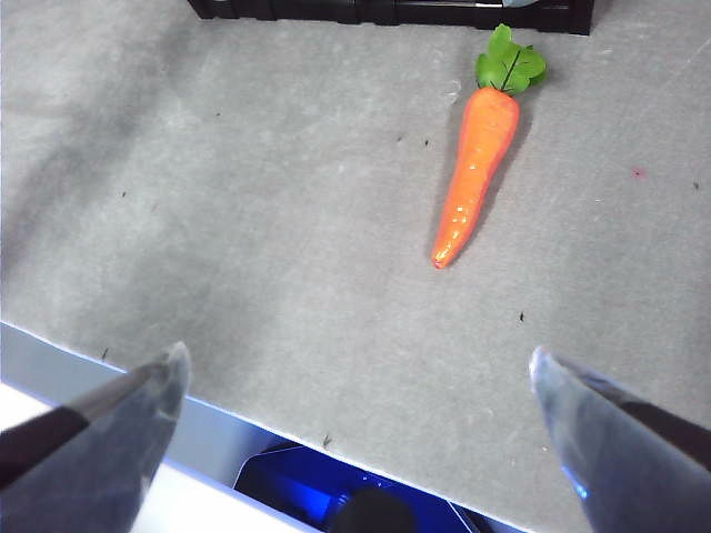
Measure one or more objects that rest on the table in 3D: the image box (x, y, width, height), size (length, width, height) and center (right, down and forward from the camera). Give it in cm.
1. orange toy carrot: [431, 24, 114, 245], [16.5, 4.4, 5.7], [8.9, -8.1, 36.5] cm

